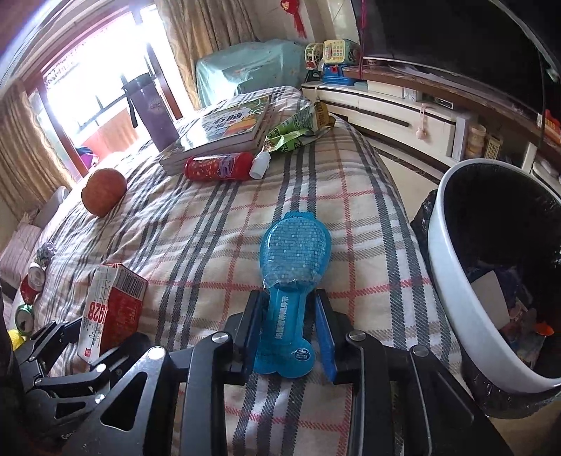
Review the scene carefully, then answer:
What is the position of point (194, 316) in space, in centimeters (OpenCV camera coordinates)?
(-6.1, 5.0, 12.9)

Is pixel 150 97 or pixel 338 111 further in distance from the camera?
pixel 338 111

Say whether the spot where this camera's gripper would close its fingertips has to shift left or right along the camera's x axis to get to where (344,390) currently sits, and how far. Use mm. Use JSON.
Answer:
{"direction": "right", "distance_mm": 28}

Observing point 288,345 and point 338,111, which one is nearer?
point 288,345

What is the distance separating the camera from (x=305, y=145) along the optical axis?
22.9 cm

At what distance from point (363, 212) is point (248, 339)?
114 mm

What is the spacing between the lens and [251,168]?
21.0cm

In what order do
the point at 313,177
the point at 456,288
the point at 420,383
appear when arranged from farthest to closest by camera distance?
the point at 313,177 > the point at 456,288 > the point at 420,383

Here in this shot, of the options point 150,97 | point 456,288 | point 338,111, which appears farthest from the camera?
point 338,111

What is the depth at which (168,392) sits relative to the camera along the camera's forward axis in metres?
0.050

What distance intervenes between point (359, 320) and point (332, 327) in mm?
30

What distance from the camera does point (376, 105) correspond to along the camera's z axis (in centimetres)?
92.9

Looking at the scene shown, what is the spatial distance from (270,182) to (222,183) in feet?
0.206

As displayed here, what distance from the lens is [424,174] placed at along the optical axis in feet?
2.835

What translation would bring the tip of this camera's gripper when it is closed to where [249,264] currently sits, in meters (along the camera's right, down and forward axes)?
(-0.025, -0.021, 0.014)

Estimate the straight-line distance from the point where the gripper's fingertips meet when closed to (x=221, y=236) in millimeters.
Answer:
78

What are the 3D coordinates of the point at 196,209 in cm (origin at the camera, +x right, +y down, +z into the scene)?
(-9.0, -3.2, 20.6)

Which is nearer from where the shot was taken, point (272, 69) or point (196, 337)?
point (196, 337)

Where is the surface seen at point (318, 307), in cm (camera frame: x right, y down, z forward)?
(1.7, 3.4, 10.4)

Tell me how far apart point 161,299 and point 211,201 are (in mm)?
109

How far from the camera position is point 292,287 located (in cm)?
11.6

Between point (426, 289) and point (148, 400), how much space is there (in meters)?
0.130

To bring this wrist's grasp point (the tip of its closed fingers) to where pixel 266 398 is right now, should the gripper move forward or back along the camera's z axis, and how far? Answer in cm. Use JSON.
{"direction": "back", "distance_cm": 4.1}

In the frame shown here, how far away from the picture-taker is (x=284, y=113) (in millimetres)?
329

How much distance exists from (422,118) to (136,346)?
45.93 inches

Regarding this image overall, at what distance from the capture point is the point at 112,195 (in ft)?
0.917

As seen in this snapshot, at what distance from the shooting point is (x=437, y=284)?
0.101 meters
